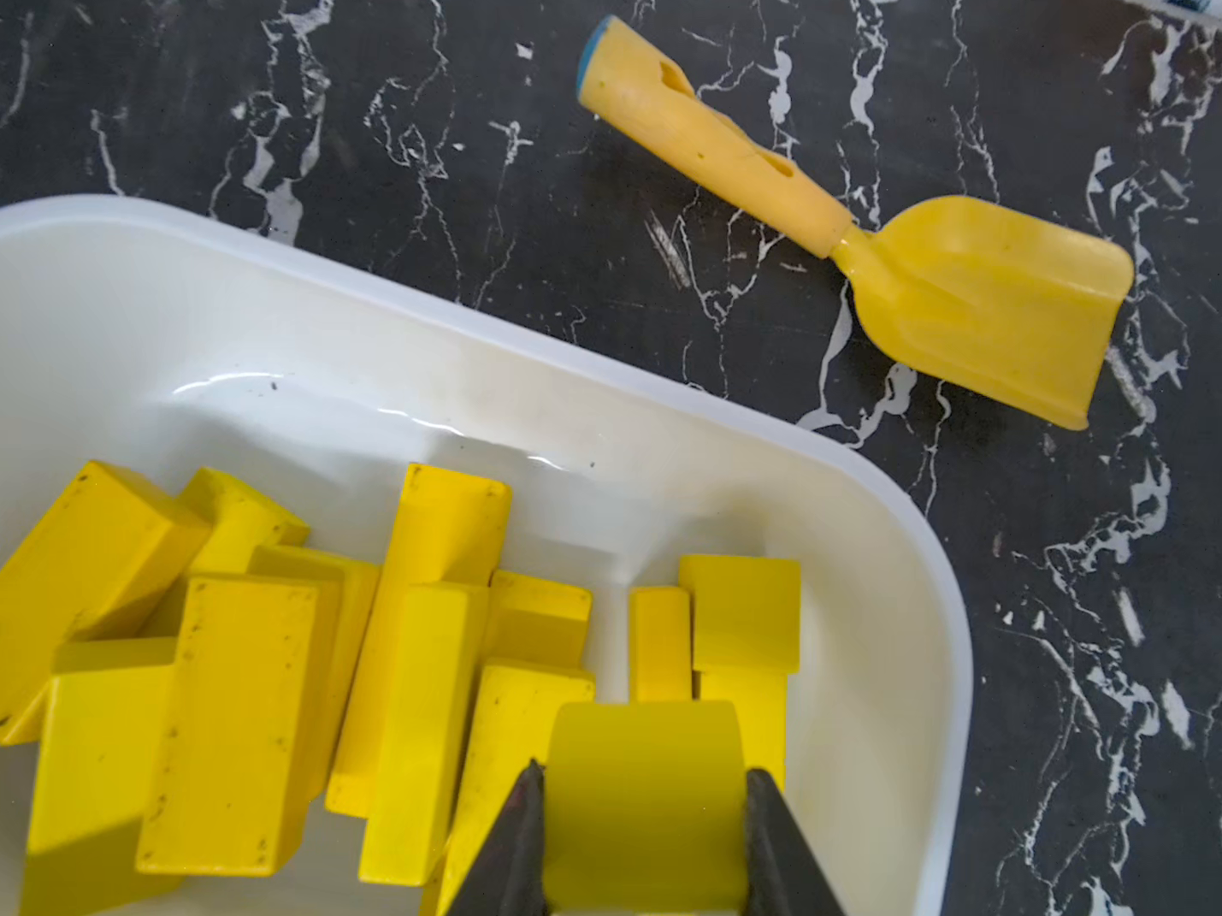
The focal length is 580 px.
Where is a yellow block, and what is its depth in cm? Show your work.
Position in the image: (93, 565)
Edges: (9, 558), (107, 637)
Apparent size = √((107 − 9)² + (637 − 558)²) = 126 px
Actual size ≈ 2.9 cm
Depth = focal length × actual size ÷ apparent size = 580 × 2.9 ÷ 126 = 13.3 cm
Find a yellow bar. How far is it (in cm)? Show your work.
Position in the image: (110, 687)
Edges: (92, 642), (100, 910)
Apparent size = √((100 − 92)² + (910 − 642)²) = 268 px
Actual size ≈ 5.9 cm
Depth = focal length × actual size ÷ apparent size = 580 × 5.9 ÷ 268 = 12.8 cm
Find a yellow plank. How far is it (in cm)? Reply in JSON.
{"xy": [441, 611], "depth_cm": 13.4}
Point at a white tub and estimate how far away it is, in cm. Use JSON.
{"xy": [88, 327], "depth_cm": 13.2}
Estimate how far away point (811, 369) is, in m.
0.21
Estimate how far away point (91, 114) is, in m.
0.18
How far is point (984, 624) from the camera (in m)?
0.20
